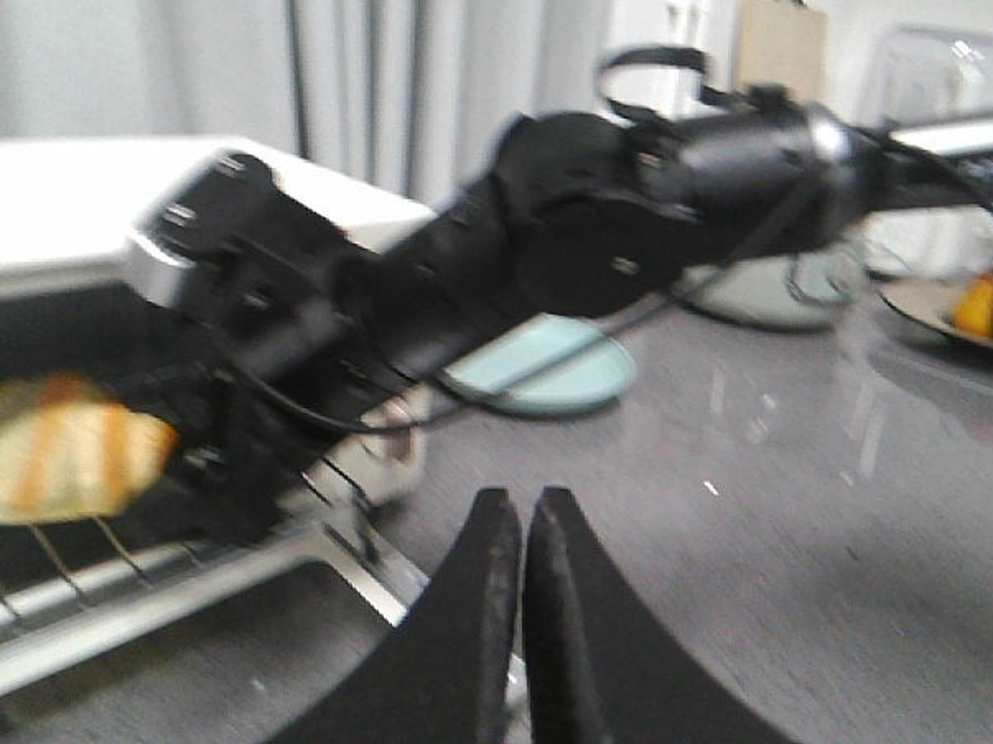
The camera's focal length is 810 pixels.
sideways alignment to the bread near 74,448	left by 18.5 centimeters
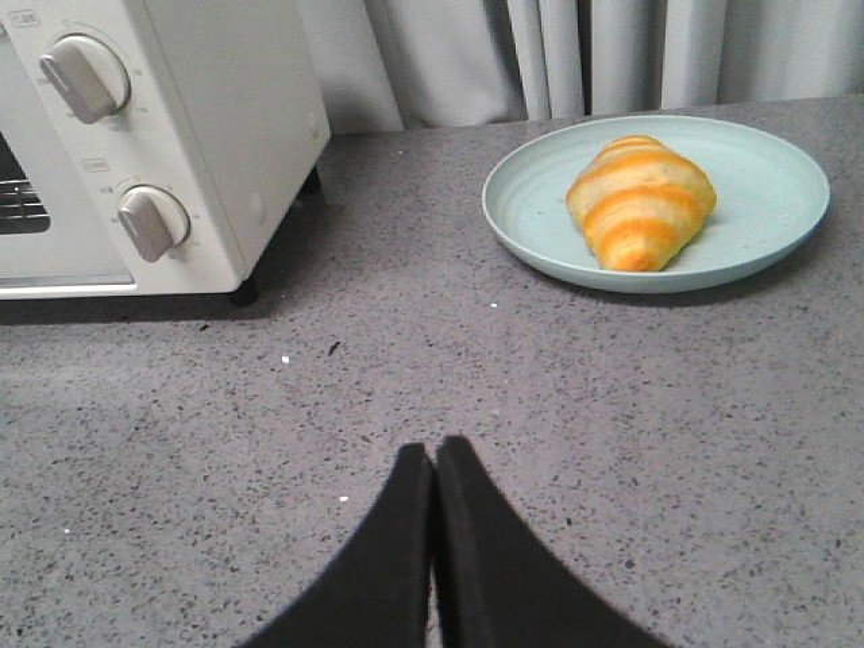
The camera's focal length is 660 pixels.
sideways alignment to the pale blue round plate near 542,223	right by 7.4 centimeters
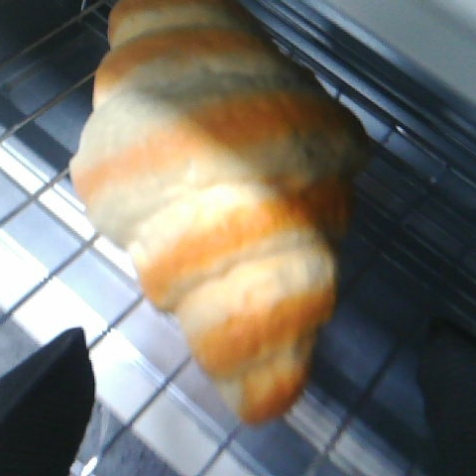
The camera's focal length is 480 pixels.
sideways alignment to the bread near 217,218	left by 1.1 centimeters
